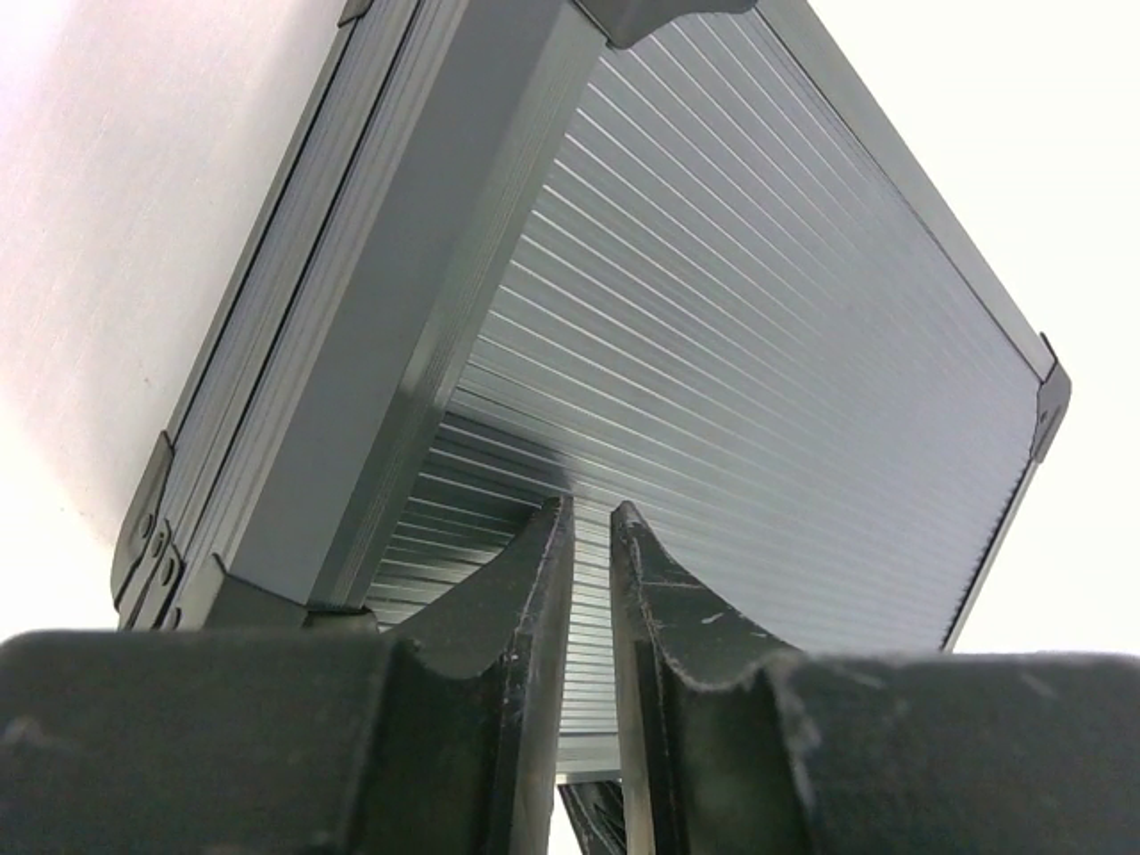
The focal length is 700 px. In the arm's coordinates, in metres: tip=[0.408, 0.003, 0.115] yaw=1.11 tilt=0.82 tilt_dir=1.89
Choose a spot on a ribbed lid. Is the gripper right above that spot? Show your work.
Ribbed lid: at (766, 321)
Spot straight below the gripper: (557, 502)
Gap right in the picture ≈ 0.065 m
Gap up in the picture ≈ 0.033 m
Picture right, in the arm's axes = (cos(yaw), sin(yaw)) = (cos(1.11), sin(1.11)) = (0.445, 0.896)
Picture up, in the arm's axes = (-sin(yaw), cos(yaw)) = (-0.896, 0.445)
Move = gap right * picture right + gap up * picture up = 0.065 * (0.445, 0.896) + 0.033 * (-0.896, 0.445) = (-0.001, 0.073) m
Target = tip + move = (0.408, 0.003) + (-0.001, 0.073) = (0.407, 0.076) m
Distance to move = sqrt((-0.001)^2 + 0.073^2) = 0.073 m
Lined up (within 0.02 m)? 0.073 >= 0.02, so no
